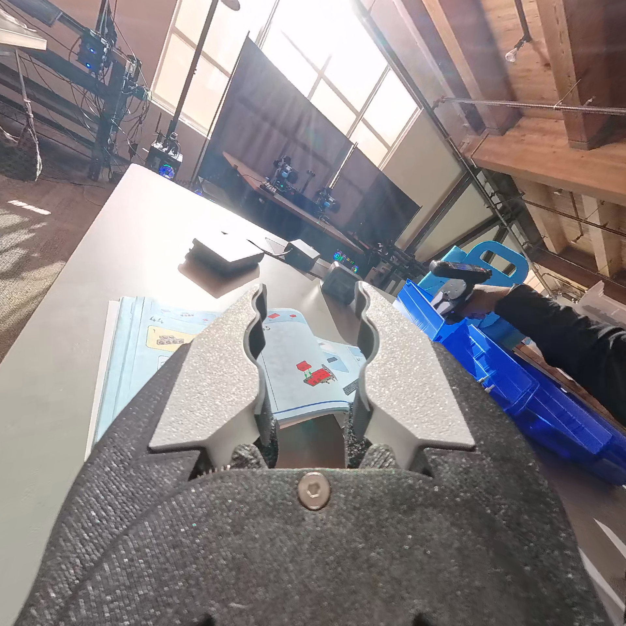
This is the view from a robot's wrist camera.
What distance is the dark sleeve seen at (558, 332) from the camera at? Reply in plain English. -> Roughly 48.8cm from the viewpoint.
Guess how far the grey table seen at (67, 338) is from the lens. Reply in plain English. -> Somewhere near 16.1cm.
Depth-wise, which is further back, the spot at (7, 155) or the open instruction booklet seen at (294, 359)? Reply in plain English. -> Looks like the spot at (7, 155).
